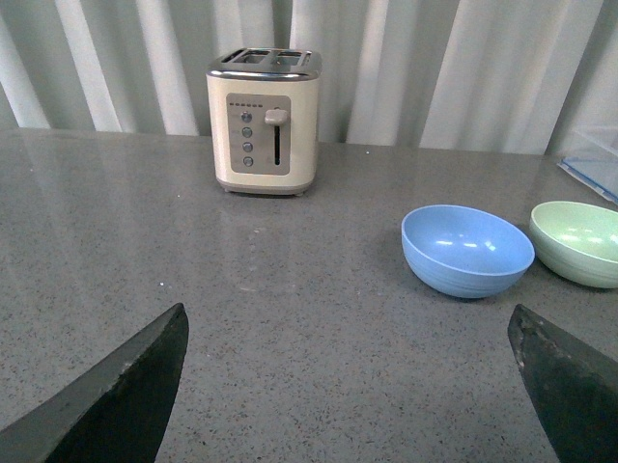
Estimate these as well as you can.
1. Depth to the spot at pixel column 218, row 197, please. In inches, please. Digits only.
22.8
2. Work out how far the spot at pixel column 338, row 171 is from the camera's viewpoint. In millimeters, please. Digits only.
687
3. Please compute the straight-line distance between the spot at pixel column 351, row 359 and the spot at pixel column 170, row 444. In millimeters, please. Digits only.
150
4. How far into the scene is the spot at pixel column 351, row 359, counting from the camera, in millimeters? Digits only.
325
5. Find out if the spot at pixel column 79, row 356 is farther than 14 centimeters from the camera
yes
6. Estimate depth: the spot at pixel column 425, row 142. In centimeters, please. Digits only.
79.5
